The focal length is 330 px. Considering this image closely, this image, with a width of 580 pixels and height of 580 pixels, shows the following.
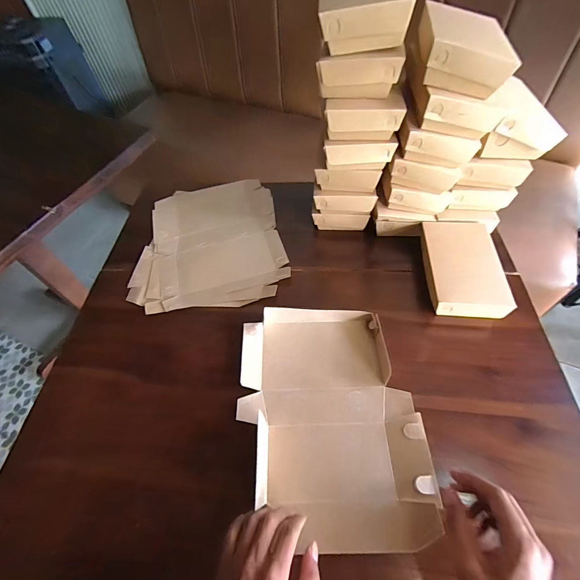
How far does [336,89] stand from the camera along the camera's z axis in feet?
1.528

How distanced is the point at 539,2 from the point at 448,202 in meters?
0.887

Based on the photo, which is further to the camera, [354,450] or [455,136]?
[455,136]

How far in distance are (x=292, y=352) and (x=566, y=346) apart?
1.403 m

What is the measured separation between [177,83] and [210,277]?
1521 mm

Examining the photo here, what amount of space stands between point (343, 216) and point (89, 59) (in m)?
2.035

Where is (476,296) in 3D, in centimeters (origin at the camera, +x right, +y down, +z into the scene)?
(29.0, 1.0, 50.9)

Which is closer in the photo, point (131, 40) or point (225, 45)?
point (225, 45)

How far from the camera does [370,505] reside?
399mm

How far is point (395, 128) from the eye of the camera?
1.567ft

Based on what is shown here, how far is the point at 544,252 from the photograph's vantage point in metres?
1.030

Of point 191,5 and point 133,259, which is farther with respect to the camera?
point 191,5

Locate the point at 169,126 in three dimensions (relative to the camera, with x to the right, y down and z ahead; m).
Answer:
(-0.665, -0.901, 1.804)

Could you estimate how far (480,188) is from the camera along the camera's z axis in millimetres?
575

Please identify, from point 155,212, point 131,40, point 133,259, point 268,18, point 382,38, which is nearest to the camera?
point 382,38

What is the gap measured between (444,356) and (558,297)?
753mm

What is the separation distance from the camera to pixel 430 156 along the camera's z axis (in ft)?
1.685

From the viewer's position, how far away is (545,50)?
1010mm

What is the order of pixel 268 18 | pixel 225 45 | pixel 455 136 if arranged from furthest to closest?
pixel 225 45
pixel 268 18
pixel 455 136

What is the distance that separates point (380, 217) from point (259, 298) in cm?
27.4

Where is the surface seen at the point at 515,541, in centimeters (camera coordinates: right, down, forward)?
(20.1, 22.5, 29.2)

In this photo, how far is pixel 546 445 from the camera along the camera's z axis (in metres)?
0.434

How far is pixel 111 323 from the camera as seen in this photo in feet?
1.812
